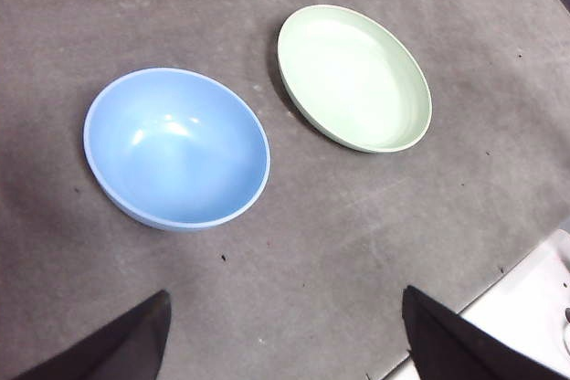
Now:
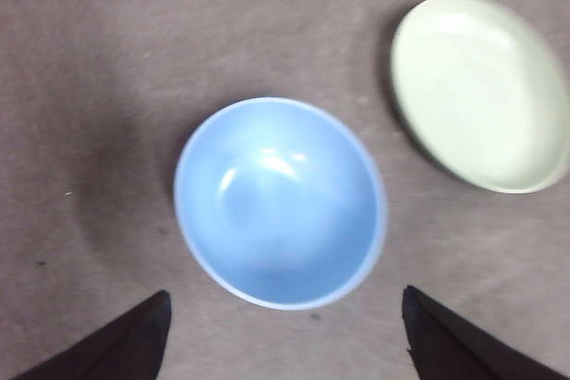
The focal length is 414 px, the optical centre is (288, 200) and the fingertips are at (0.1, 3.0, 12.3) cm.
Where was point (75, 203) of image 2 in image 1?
out of view
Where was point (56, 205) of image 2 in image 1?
out of view
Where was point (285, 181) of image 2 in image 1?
[186, 142]
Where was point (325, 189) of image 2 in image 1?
[220, 148]
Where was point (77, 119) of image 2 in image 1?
out of view
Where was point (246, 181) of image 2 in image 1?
[151, 142]
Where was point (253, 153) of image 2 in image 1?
[156, 119]
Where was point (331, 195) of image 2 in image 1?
[226, 153]
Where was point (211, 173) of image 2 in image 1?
[119, 133]
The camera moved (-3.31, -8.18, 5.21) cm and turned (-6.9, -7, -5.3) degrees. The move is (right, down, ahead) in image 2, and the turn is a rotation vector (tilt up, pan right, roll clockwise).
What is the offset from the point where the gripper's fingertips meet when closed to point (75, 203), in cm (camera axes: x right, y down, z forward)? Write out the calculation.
In image 1: out of view, so can't triangulate
Depth by eye ≈ 27.1 cm
Right of the camera = (x − centre x) × depth ÷ focal length = (75 − 288) × 27.1 ÷ 414 = -13.9 cm
Down from the camera = (y − centre y) × depth ÷ focal length = (203 − 200) × 27.1 ÷ 414 = 0.2 cm
From the fingertips = (right, down, depth) − fingertips = (-13.9, 0.2, 27.1) − (0.1, 3.0, 12.3) = (-14.0, -2.8, 14.8) cm
Would closing now pinch that exact spot? no
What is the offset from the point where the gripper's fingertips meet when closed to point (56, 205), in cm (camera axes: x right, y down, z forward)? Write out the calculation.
In image 1: out of view, so can't triangulate
Depth by eye ≈ 26.8 cm
Right of the camera = (x − centre x) × depth ÷ focal length = (56 − 288) × 26.8 ÷ 414 = -15.0 cm
Down from the camera = (y − centre y) × depth ÷ focal length = (205 − 200) × 26.8 ÷ 414 = 0.3 cm
From the fingertips = (right, down, depth) − fingertips = (-15.0, 0.3, 26.8) − (0.1, 3.0, 12.3) = (-15.1, -2.7, 14.5) cm
Would closing now pinch that exact spot? no
